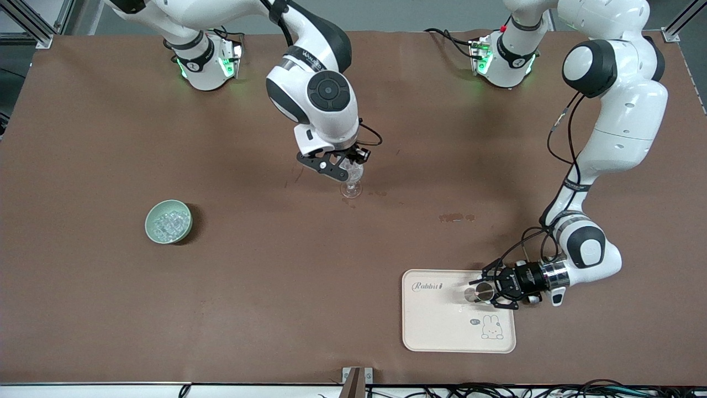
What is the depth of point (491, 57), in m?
1.22
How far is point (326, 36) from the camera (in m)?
0.63
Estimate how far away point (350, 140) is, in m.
0.71
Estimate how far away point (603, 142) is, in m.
0.77
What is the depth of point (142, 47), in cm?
137.5
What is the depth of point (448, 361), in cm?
97.1
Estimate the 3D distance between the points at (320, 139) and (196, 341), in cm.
69.3
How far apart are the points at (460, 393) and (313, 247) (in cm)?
55.6
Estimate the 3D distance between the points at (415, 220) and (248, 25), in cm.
202.8
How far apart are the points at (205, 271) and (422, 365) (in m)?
0.67
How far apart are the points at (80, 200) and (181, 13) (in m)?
0.86
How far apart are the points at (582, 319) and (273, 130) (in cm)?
109.0
